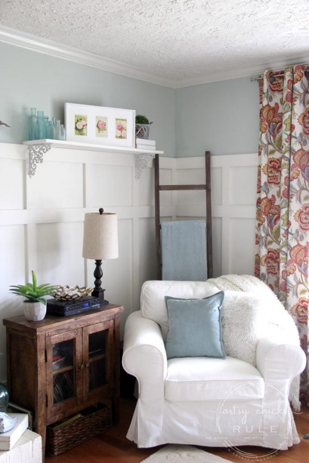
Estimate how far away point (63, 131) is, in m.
3.145
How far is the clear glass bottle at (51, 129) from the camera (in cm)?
310.0
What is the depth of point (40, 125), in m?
3.084
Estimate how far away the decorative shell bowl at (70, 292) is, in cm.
303.7
